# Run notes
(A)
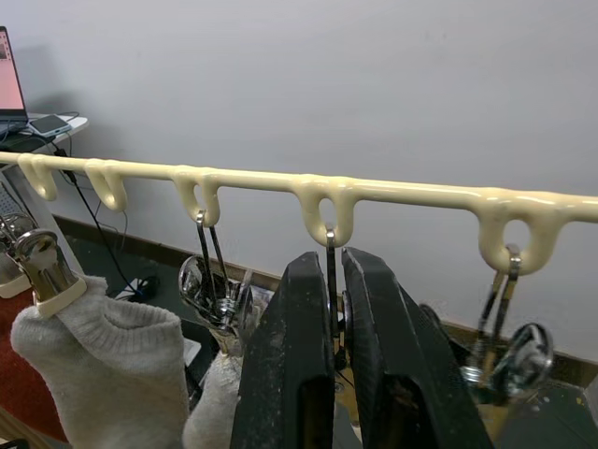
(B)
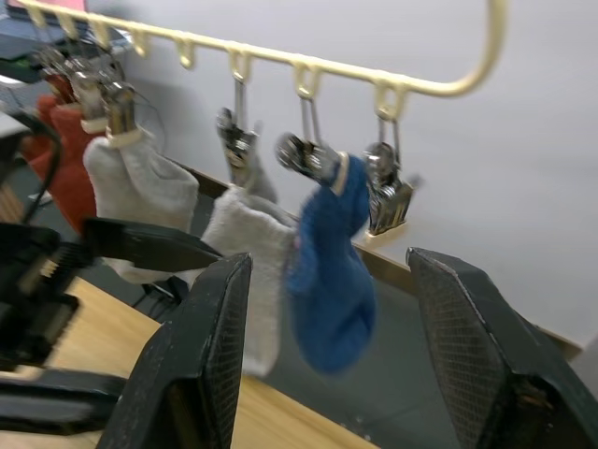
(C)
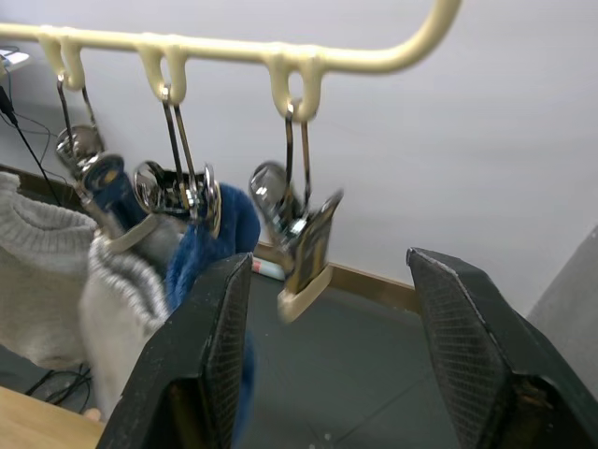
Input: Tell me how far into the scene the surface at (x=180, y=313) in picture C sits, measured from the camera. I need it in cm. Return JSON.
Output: {"answer_cm": 7.1}
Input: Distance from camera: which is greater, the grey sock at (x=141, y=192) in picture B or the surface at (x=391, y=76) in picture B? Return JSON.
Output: {"answer": "grey sock at (x=141, y=192) in picture B"}
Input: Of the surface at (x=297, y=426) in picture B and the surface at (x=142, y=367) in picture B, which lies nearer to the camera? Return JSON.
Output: {"answer": "surface at (x=142, y=367) in picture B"}
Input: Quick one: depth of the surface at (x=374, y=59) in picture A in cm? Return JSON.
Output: {"answer_cm": 69.0}
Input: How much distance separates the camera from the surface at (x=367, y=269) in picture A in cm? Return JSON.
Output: {"answer_cm": 8.5}
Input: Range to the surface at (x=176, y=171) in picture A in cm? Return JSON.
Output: {"answer_cm": 14.0}
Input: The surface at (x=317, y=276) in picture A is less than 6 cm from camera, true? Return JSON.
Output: {"answer": false}
